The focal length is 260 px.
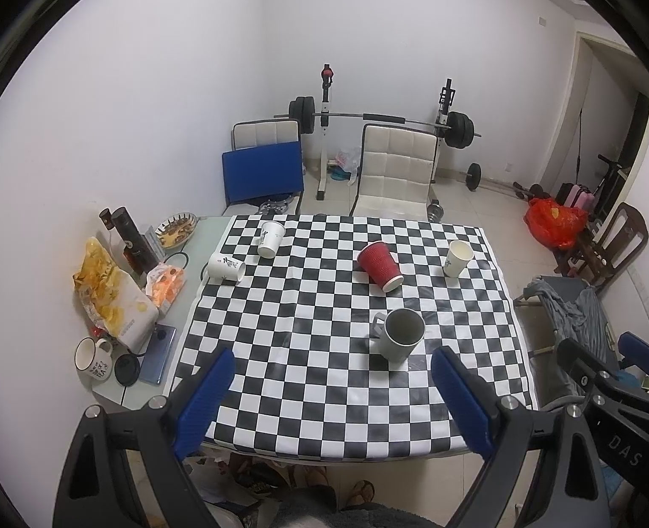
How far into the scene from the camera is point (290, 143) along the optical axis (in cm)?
131.5

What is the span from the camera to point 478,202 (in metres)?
2.201

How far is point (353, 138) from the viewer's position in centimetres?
222.3

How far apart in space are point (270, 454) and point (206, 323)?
34.7cm

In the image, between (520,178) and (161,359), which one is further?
(520,178)

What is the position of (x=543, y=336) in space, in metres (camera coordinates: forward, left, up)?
(1.224, -1.455, -0.470)

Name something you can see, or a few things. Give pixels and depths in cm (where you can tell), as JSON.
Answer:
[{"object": "barbell rack", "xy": [381, 120]}, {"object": "phone", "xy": [160, 354], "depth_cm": 52.2}, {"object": "red paper cup", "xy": [379, 265], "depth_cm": 62.1}, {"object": "bowl", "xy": [176, 229], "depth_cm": 81.4}, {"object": "dark bottle", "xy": [128, 237], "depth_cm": 54.2}, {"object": "white mug", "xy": [91, 360]}]

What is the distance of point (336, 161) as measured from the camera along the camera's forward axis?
234.9 cm

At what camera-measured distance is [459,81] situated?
167.8cm

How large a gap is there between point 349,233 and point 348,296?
0.232 metres

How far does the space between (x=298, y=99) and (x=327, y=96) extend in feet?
0.768

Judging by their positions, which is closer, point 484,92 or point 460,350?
point 460,350

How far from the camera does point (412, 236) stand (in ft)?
2.568

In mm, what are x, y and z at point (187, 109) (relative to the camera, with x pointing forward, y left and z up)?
(835, 576, 650)

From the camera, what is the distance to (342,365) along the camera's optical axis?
1.715 ft

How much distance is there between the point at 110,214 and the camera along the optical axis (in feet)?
1.674

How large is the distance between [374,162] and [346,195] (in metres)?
0.886

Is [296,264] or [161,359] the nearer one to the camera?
[161,359]
